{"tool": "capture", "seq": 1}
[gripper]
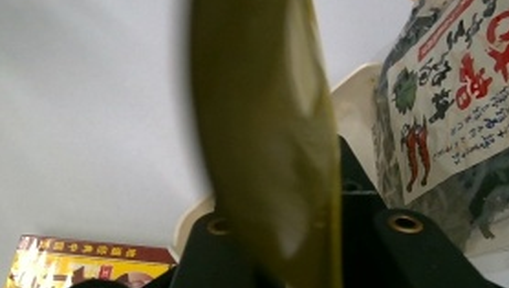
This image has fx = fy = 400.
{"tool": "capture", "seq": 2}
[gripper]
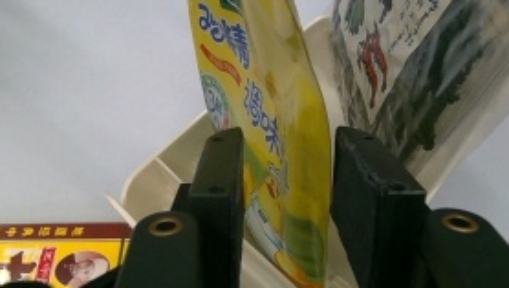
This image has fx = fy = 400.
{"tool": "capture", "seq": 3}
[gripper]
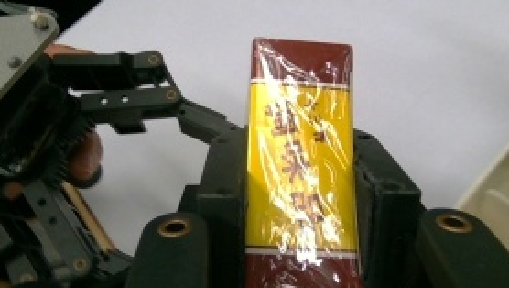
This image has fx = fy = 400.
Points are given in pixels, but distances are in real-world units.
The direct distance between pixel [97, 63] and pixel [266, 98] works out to 13.0 centimeters.
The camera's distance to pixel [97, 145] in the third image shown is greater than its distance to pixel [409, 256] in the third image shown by 15.2 centimeters.
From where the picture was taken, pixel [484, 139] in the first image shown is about 18.0 centimeters away.
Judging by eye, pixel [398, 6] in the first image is 42.7 centimeters from the camera.
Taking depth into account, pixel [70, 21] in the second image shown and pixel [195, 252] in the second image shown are 39.7 centimeters apart.
